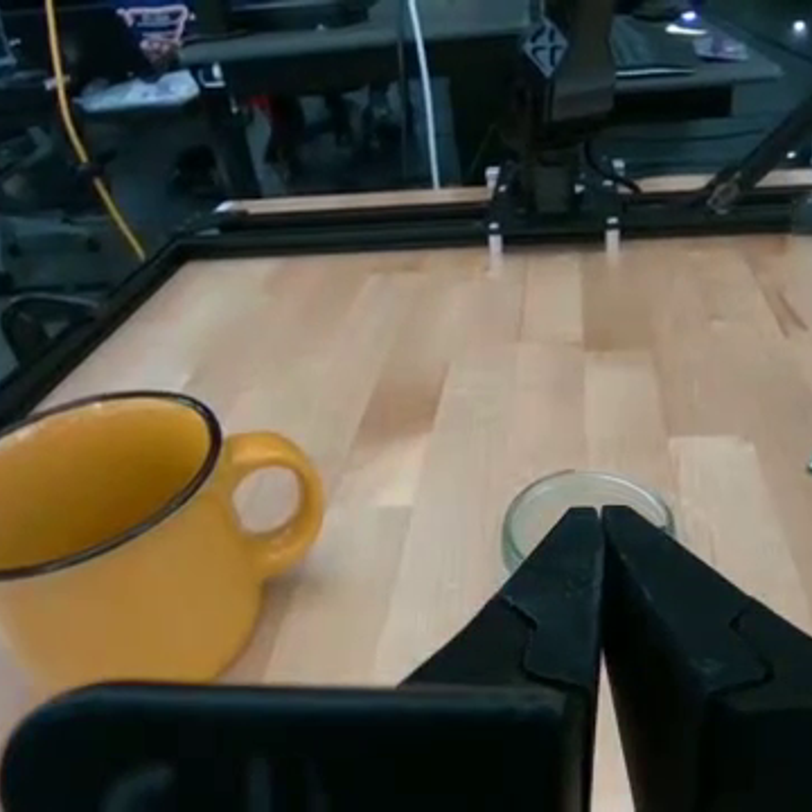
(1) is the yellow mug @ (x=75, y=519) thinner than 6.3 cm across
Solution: No.
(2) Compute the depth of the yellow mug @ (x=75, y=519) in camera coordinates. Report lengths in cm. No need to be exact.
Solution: 33 cm.
